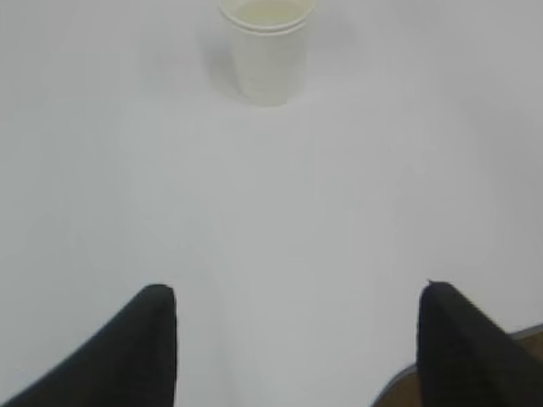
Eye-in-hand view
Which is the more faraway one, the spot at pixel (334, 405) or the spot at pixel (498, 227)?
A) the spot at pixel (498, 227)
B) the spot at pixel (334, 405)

A

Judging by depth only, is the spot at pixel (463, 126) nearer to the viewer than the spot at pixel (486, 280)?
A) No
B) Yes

A

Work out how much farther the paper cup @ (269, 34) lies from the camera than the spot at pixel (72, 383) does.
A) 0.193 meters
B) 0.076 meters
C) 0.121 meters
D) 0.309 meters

D

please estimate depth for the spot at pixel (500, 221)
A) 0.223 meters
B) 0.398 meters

B

